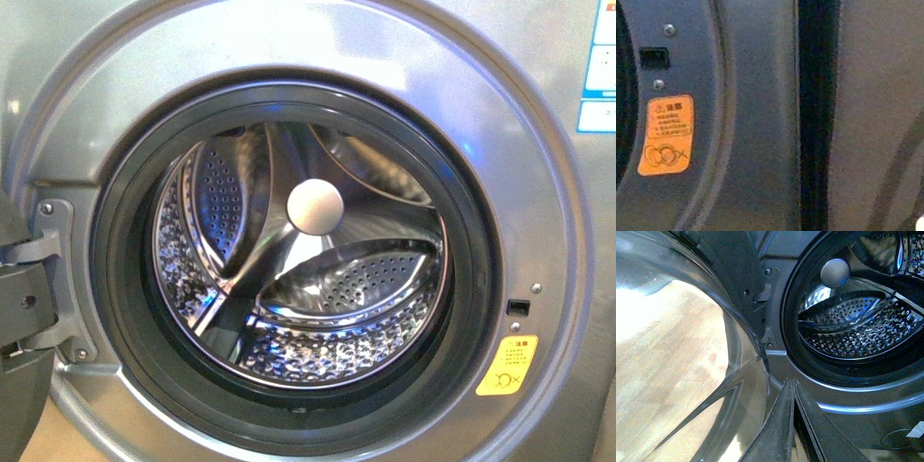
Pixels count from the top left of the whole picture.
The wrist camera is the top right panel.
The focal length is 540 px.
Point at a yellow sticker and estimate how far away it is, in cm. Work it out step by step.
Pixel: (667, 136)
Edges: (645, 132), (694, 139)
Size in the image = √((694 - 645)² + (139 - 132)²) = 49 px
Physical size ≈ 3.2 cm
Depth = focal length × physical size / size in the image = 540 × 3.2 / 49 = 35.3 cm
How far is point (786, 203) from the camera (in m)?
0.377
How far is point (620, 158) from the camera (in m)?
0.374
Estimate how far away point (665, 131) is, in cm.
35.5
